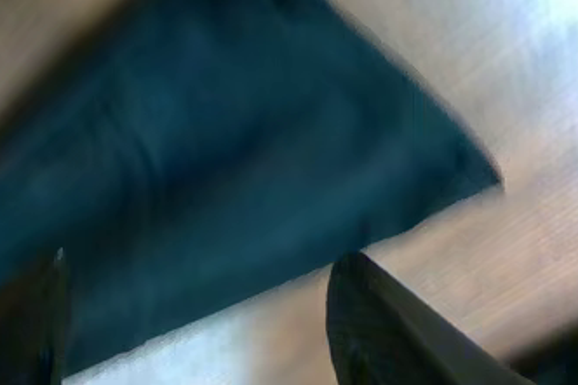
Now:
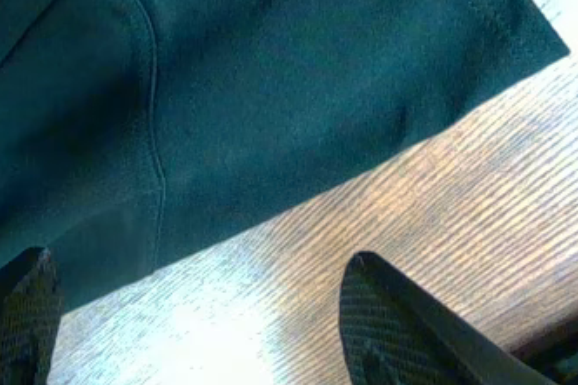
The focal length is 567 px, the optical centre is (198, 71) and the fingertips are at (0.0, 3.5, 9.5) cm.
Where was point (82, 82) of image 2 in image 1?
[80, 203]
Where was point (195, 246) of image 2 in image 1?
[185, 319]
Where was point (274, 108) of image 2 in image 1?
[253, 222]
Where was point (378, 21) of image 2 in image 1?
[345, 158]
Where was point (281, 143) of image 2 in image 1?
[259, 246]
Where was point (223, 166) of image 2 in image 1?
[208, 264]
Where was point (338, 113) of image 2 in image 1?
[309, 223]
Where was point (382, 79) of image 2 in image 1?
[347, 199]
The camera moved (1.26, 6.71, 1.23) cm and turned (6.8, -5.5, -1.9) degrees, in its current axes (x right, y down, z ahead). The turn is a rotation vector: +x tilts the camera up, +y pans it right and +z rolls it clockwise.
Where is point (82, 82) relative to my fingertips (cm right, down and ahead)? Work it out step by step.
Match in image 1: (80, 203)
Lens distortion: small
Corrected for the turn = (80, 203) rotated by (-6.8, 5.5, 1.9) degrees = (127, 270)
Parallax in y = 270 - 82 = 188 px
Pixels from centre = 270 - 71 = 199 px
Depth = (focal length × move down - pixels from centre × move ahead) / parallax = (567 × 6.71 - 199 × 1.23) / 188 = (3804.57 - 244.77) / 188 = 3559.8 / 188 = 18.9 cm
Right of the camera = (x - centre x) × depth / focal length = (82 - 198) × 18.9 / 567 = -3.9 cm
Down from the camera = (y - centre y) × depth / focal length = (82 - 71) × 18.9 / 567 = 0.4 cm
From the fingertips = (right, down, depth) - fingertips = (-3.9, 0.4, 18.9) - (0.0, 3.5, 9.5) = (-3.9, -3.1, 9.4) cm
Between the fingers? no
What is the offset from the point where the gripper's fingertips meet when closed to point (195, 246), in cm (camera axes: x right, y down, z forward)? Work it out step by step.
Match in image 1: (185, 319)
Lens distortion: small
Corrected for the turn = (185, 319) rotated by (-6.8, 5.5, 1.9) degrees = (231, 405)
Parallax in y = 405 - 246 = 159 px
Pixels from centre = 405 - 71 = 334 px
Depth = (focal length × move down - pixels from centre × move ahead) / parallax = (567 × 6.71 - 334 × 1.23) / 159 = (3804.57 - 410.82) / 159 = 3393.75 / 159 = 21.3 cm
Right of the camera = (x - centre x) × depth / focal length = (195 - 198) × 21.3 / 567 = -0.1 cm
Down from the camera = (y - centre y) × depth / focal length = (246 - 71) × 21.3 / 567 = 6.6 cm
From the fingertips = (right, down, depth) - fingertips = (-0.1, 6.6, 21.3) - (0.0, 3.5, 9.5) = (-0.1, 3.1, 11.8) cm
Between the fingers? no
